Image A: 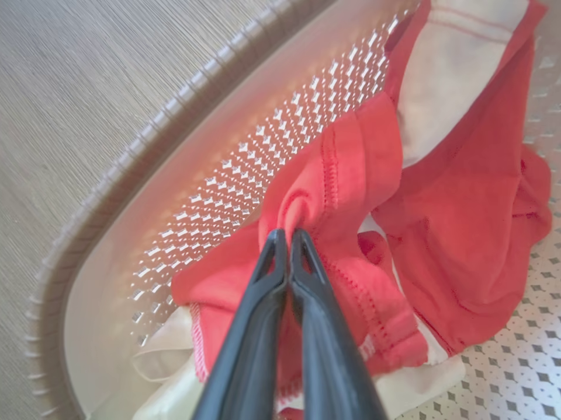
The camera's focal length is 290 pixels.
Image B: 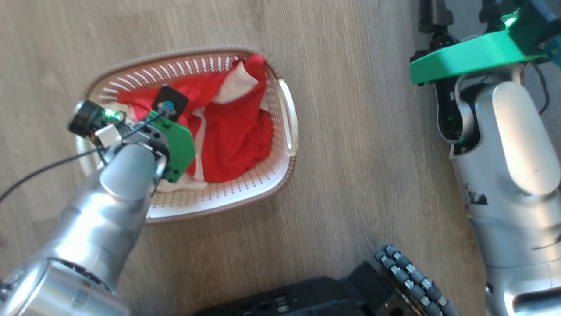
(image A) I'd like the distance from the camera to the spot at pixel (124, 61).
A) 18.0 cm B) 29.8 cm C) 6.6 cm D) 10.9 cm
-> B
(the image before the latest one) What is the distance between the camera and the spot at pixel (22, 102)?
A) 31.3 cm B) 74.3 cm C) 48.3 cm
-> A
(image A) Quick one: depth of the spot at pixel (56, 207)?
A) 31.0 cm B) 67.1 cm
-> A
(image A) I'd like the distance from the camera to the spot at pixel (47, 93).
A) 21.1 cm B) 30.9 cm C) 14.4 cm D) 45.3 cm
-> B
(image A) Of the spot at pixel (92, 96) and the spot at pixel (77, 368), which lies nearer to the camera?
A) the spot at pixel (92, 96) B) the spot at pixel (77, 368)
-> B
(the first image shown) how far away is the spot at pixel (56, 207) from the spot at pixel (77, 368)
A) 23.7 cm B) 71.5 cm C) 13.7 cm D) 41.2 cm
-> A
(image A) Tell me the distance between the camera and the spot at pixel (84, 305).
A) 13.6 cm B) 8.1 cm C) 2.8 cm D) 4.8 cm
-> A
